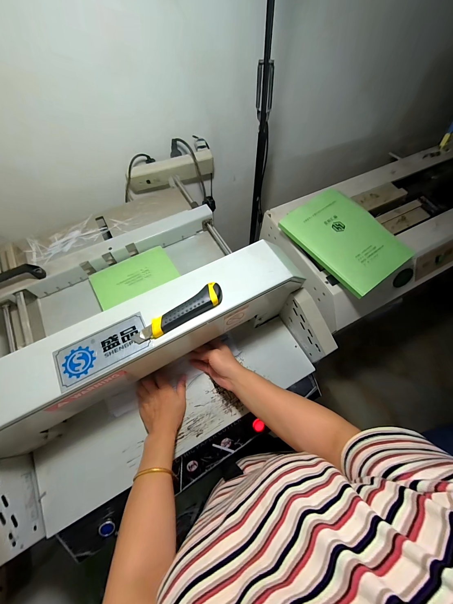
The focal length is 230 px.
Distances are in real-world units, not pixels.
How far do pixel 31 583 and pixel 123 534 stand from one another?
0.53m

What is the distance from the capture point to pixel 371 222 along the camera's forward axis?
0.64m

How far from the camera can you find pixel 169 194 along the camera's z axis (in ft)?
2.65

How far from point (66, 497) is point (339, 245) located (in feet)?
2.69

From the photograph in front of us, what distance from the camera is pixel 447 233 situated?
2.434 feet

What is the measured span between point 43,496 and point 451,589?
59.7cm

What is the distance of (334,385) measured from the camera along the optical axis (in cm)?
138.2

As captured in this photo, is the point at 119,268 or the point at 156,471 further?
the point at 119,268

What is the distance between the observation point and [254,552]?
215mm

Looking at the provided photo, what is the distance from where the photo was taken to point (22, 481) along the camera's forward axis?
42.5 cm

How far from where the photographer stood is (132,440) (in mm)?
485

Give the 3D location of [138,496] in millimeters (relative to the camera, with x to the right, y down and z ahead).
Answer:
(-129, 288, 345)

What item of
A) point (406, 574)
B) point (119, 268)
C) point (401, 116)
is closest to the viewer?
point (406, 574)

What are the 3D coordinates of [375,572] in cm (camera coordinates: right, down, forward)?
(9.9, 18.0, 15.5)

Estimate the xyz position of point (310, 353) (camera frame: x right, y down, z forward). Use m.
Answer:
(0.199, 0.122, 0.551)

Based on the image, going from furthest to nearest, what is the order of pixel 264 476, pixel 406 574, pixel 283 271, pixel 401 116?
pixel 401 116 > pixel 283 271 > pixel 264 476 > pixel 406 574

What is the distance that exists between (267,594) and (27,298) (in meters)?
0.72

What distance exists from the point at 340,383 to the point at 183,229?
49.97 inches

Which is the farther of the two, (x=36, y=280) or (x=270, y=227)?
(x=270, y=227)

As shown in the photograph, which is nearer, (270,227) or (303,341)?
(303,341)

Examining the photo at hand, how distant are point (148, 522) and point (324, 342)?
41.8 centimetres

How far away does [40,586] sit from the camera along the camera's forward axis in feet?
1.84

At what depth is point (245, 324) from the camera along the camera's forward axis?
1.941 ft
